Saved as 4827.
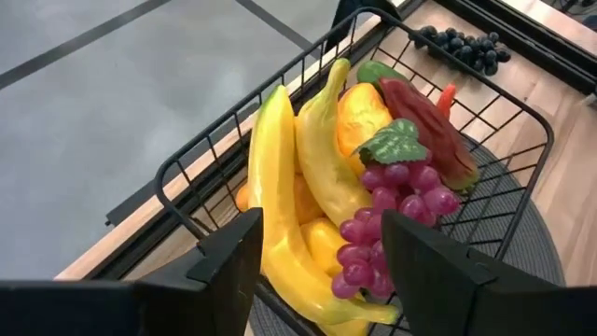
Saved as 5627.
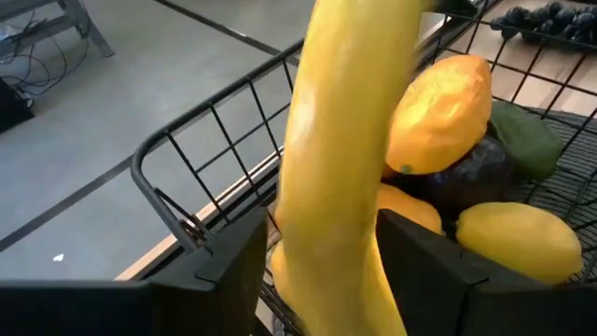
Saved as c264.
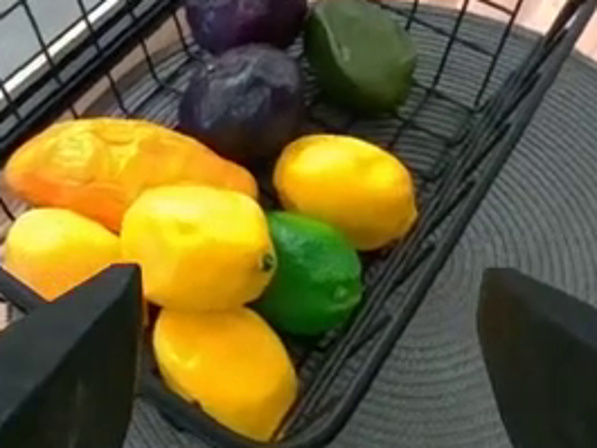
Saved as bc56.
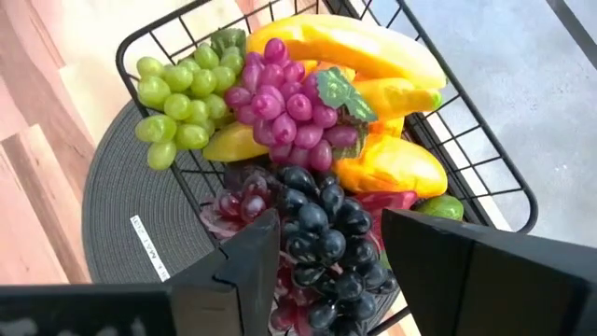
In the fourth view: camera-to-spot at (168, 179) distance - 338 mm
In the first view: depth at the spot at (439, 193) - 206 mm
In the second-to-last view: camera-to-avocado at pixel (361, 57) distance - 389 mm
